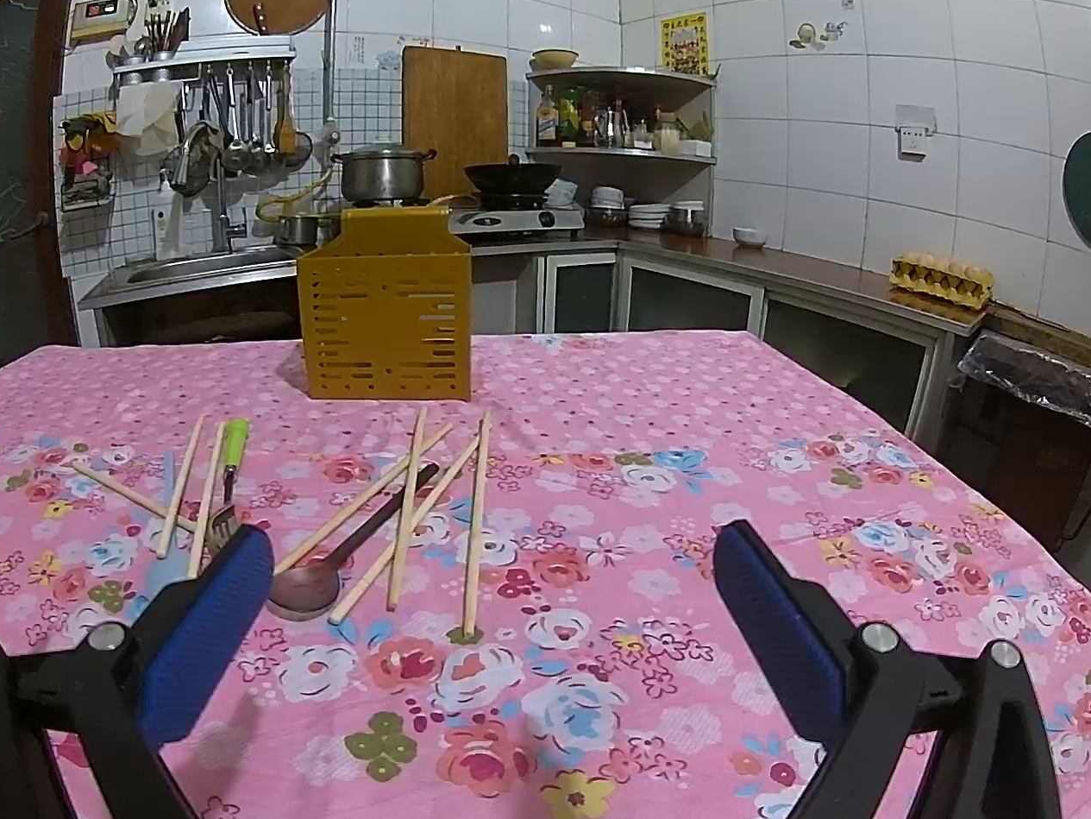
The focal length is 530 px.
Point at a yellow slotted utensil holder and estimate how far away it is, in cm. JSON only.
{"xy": [388, 317], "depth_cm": 44.6}
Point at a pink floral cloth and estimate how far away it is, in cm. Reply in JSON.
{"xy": [662, 494], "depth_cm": 32.3}
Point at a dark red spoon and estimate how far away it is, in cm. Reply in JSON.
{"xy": [307, 588], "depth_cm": 23.2}
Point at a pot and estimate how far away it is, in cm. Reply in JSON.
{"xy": [382, 173], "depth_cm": 138.5}
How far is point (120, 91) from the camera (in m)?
1.08
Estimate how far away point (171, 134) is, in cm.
124.6
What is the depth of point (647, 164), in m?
2.08
